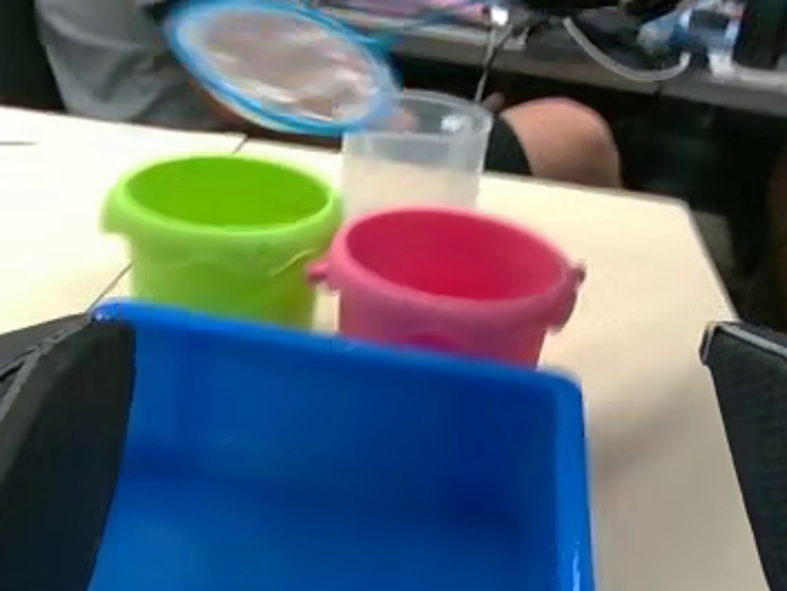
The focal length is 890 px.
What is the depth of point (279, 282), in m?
0.407
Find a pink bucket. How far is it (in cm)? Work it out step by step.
Pixel: (496, 306)
Endpoints: (321, 261), (575, 301)
Size in the image = sqrt((575 - 321)^2 + (301 - 261)^2) = 257 px
Actual size: about 11.1 cm
Distance = focal length * actual size / size in the image = 890 * 11.1 / 257 = 38.4 cm
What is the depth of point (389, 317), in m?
0.363
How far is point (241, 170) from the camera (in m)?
0.481
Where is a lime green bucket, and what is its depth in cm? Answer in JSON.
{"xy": [221, 233], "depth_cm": 39.2}
